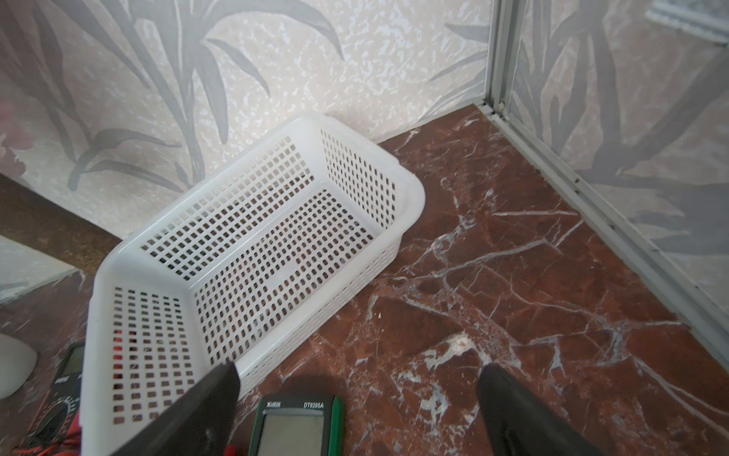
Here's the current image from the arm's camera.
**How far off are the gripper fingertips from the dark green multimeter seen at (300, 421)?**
Distance is 19.2 cm.

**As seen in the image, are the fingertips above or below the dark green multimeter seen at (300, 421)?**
The fingertips appear above the dark green multimeter seen at (300, 421) in the image.

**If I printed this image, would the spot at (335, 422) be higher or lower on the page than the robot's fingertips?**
In the image, the spot at (335, 422) appears lower than the robot's fingertips.

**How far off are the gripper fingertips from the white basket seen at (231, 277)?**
Distance is 34.3 cm.

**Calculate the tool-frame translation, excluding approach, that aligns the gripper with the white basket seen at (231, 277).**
The gripper should go 18.8 cm left and 14.4 cm down.

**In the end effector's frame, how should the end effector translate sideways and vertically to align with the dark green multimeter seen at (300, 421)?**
Shift 5.3 cm left and 16.9 cm down.

